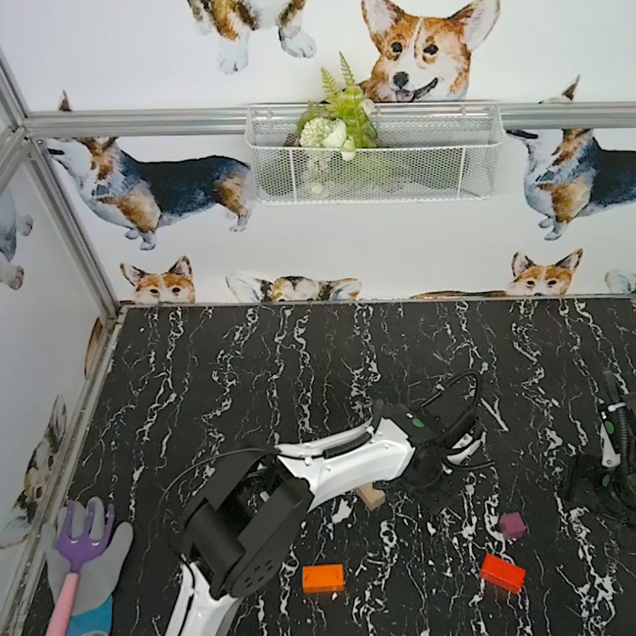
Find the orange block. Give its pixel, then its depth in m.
(318, 579), 0.851 m
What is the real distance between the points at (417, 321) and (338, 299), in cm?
18.9
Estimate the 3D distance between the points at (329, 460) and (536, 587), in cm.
48.1
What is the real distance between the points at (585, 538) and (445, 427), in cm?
35.5
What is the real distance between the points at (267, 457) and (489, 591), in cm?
48.9
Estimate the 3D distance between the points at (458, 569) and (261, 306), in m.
0.678
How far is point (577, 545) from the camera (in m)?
0.897
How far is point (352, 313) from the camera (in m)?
1.226
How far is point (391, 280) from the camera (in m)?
1.263
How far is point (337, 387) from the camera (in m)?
1.101
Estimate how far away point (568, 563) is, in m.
0.882
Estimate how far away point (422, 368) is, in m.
1.128
